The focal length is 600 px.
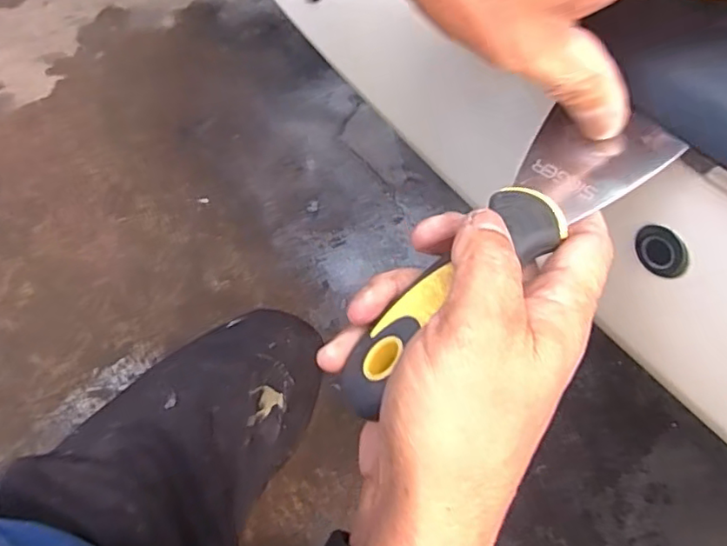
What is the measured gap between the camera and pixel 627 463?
2.628 ft

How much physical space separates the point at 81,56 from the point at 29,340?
81.3cm

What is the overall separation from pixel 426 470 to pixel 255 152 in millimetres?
1095

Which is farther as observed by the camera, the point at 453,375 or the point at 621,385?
the point at 621,385

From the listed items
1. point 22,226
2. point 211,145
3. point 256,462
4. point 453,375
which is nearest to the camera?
point 453,375

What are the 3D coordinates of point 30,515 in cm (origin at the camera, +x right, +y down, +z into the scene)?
(-25.4, 18.5, 45.6)

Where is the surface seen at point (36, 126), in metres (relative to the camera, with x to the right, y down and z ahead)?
(-0.698, -0.313, 1.277)

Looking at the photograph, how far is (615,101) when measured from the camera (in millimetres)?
232

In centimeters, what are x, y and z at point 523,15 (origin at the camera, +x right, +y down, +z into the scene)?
(5.4, -8.8, 20.3)

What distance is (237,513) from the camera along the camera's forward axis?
513mm

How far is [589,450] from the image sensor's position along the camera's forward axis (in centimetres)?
81.5

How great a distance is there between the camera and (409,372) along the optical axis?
7.52 inches

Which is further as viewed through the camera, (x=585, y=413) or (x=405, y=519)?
(x=585, y=413)

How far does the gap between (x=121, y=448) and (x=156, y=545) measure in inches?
3.23

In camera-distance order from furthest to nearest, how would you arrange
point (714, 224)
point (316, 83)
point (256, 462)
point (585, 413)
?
point (316, 83), point (585, 413), point (256, 462), point (714, 224)

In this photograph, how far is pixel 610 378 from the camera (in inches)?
34.41

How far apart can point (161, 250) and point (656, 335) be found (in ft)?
2.91

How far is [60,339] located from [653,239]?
35.44 inches

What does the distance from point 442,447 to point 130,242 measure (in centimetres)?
99.0

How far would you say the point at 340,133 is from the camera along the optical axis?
123.4cm

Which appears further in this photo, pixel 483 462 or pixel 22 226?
pixel 22 226

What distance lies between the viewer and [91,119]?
1.29 m

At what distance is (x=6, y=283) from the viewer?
101.3cm
